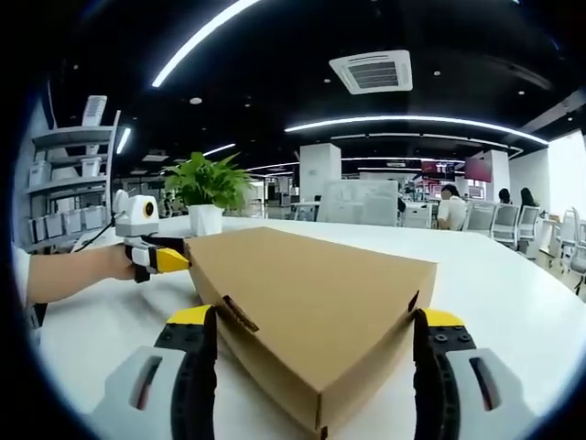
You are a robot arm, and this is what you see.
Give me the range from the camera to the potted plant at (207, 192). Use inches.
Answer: It's roughly 24.0 in from the lens.
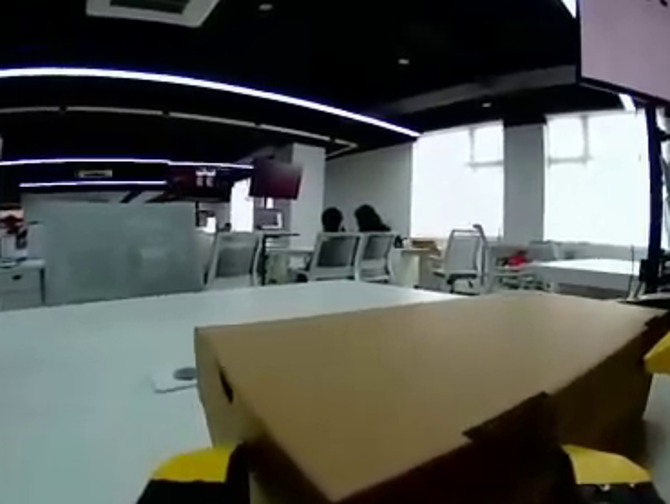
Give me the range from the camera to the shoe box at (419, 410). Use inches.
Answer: It's roughly 4.0 in from the lens.
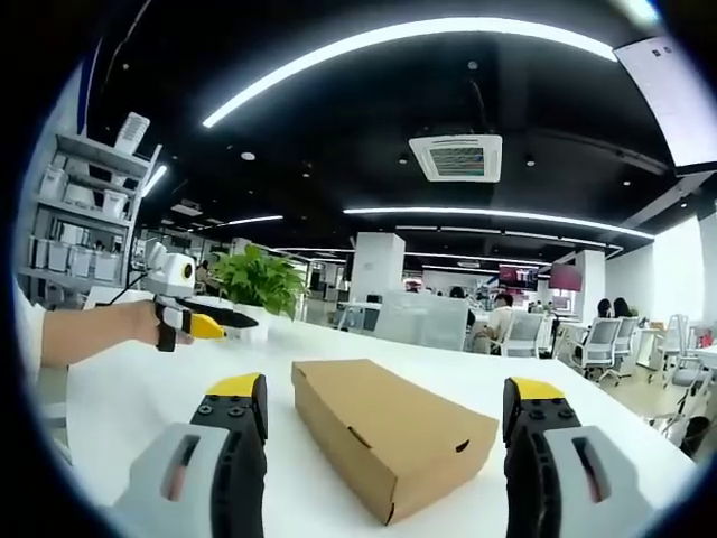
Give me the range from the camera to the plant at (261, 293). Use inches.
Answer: It's roughly 26.5 in from the lens.
